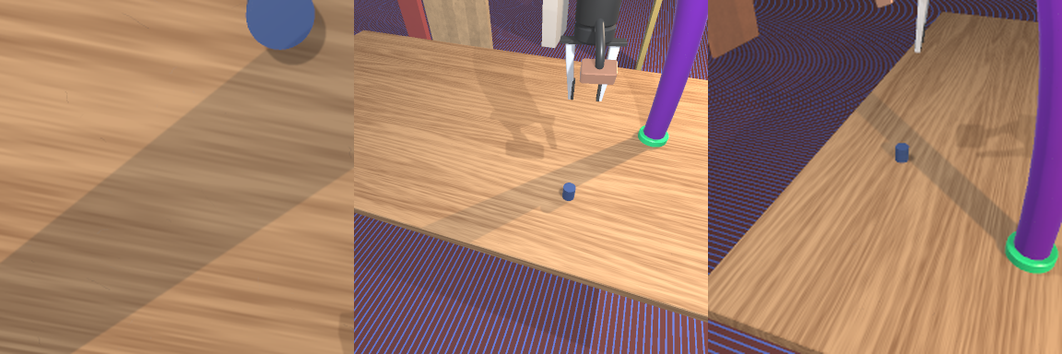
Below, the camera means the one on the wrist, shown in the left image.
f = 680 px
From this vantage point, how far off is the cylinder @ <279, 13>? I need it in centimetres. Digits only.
31.0
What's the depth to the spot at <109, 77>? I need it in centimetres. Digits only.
36.7
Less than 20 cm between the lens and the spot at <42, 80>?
No.
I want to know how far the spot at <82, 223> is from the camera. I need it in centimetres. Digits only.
39.9
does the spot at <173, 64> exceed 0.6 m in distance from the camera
No.
